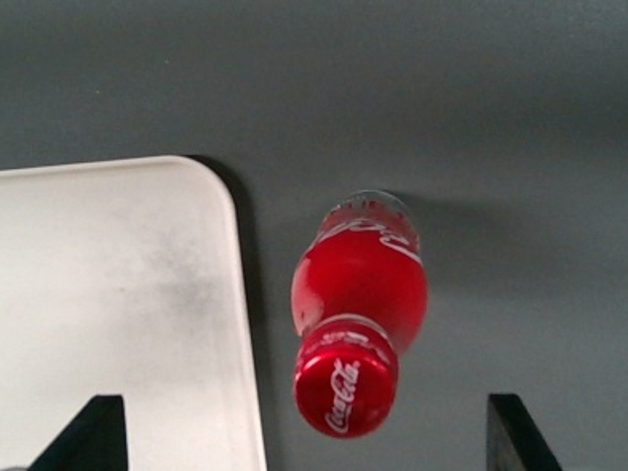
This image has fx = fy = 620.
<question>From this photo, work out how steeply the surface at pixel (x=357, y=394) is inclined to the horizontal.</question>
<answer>3 degrees</answer>
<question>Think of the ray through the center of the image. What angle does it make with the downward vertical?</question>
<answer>13 degrees</answer>
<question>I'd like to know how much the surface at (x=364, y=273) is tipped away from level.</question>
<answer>63 degrees</answer>
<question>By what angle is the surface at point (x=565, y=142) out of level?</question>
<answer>0 degrees</answer>
